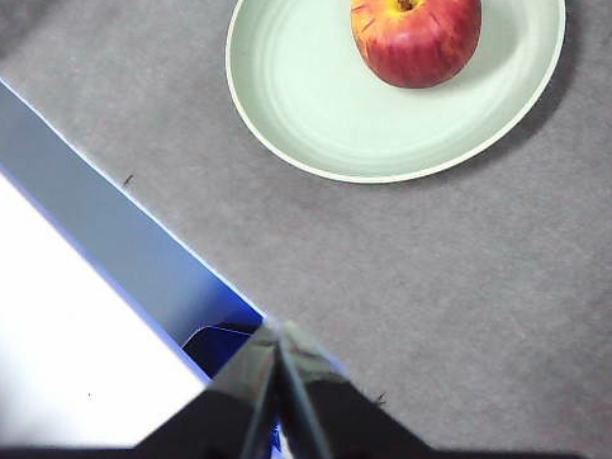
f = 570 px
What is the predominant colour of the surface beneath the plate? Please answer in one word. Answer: Grey
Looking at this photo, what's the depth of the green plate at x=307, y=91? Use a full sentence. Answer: The distance between the lens and the green plate at x=307, y=91 is 0.368 m.
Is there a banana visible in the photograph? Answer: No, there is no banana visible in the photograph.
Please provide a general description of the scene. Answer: A red and yellow apple rests on a round, pale green plate, which is partly cut off by the top edge of the image. The plate sits on a grey surface, and a blue-edged structure with a bright white area occupies the lower left. A blurred, dark gripper is visible at the bottom of the image.
